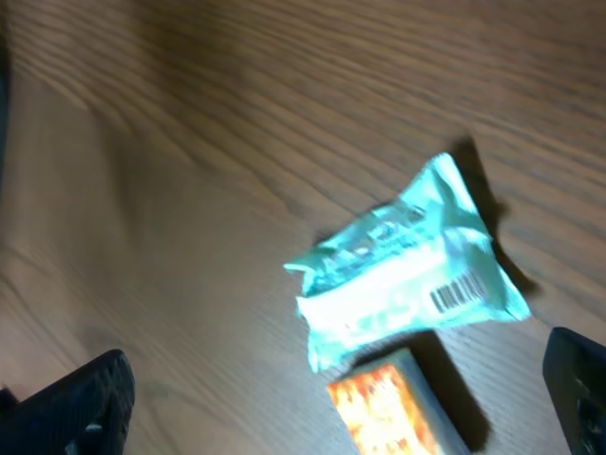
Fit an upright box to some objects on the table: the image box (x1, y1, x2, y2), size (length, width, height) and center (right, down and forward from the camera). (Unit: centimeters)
1. light green plastic packet: [284, 153, 530, 372]; [12.0, 8.4, 3.9]; [4.0, 2.6, 21.8] cm

